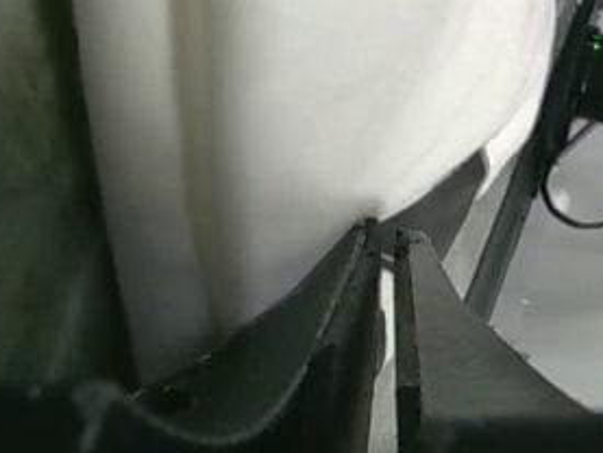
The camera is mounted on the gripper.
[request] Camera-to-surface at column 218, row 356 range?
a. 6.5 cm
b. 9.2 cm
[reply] b
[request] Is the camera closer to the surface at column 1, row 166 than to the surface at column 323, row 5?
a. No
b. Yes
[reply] b
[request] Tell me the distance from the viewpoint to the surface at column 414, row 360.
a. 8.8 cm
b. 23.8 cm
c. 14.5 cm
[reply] a
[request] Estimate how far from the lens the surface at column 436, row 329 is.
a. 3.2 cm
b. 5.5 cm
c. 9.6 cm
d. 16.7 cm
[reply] c
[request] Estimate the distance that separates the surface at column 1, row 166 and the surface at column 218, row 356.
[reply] 2.9 cm.
